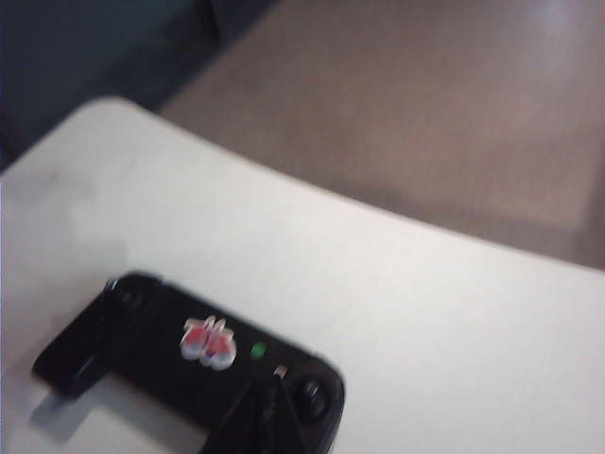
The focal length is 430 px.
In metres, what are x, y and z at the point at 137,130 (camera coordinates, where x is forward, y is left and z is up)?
(0.526, 0.207, 0.115)

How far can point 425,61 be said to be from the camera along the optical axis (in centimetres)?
179.9

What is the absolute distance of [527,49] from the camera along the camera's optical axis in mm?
1783

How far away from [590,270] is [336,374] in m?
0.24

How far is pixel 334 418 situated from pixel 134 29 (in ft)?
5.37

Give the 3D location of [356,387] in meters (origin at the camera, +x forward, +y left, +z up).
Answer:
(0.330, -0.037, -0.124)

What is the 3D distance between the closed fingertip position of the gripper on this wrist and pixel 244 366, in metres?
0.24

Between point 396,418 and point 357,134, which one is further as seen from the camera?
point 357,134

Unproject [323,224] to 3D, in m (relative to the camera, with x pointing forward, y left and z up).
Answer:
(0.423, -0.016, 0.001)

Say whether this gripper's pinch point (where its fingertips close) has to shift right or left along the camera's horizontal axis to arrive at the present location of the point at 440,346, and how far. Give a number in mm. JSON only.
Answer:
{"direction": "right", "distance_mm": 115}

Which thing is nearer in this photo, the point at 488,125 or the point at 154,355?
the point at 154,355

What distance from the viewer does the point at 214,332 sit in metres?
0.34

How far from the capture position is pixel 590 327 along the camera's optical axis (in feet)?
1.12

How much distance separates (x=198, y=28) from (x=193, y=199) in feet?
5.27

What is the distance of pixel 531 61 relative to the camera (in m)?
1.74

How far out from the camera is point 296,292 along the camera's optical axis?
38.1 cm

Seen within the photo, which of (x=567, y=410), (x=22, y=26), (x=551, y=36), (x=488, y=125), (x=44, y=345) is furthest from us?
(x=551, y=36)

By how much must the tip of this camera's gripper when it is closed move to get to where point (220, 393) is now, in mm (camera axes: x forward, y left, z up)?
(209, 53, -82)

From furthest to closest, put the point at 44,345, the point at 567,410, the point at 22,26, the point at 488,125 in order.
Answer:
the point at 488,125 → the point at 22,26 → the point at 44,345 → the point at 567,410

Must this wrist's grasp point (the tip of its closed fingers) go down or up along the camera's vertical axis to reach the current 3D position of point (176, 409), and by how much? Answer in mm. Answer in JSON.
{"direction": "down", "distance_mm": 90}

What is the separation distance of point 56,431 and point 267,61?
5.891ft

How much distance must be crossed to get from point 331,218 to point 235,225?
0.315 feet

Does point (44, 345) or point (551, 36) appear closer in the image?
point (44, 345)

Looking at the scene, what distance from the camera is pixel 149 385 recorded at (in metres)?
0.31

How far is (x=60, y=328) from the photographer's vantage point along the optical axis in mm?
378

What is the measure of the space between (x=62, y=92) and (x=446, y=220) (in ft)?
4.26

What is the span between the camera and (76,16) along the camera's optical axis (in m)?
1.34
